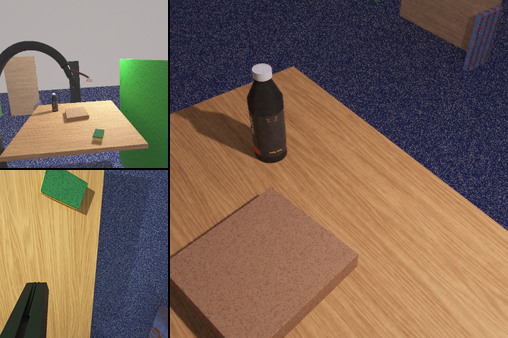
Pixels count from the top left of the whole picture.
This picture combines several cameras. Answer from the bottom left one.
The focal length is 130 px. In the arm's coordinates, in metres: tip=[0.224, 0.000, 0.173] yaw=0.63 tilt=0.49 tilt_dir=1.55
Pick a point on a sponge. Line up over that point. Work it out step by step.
Sponge: pixel (63, 186)
Going straight down, the gripper lands at: (34, 233)
Gap right in the image ≈ 0.073 m
Gap up in the image ≈ 0.099 m
Image right, in the arm's axes = (cos(yaw), sin(yaw)) = (cos(0.63), sin(0.63)) = (0.808, 0.589)
Image up, in the arm's axes = (-sin(yaw), cos(yaw)) = (-0.589, 0.808)
Move = gap right × image right + gap up × image up = 0.073 × (0.808, 0.589) + 0.099 × (-0.589, 0.808) = (0.001, 0.123) m
Goal = tip + move = (0.224, 0.000) + (0.001, 0.123) = (0.225, 0.123) m
Distance to move = √(0.001² + 0.123²) = 0.123 m
Lined up already (within 0.02 m)? 0.123 ≥ 0.02, so no
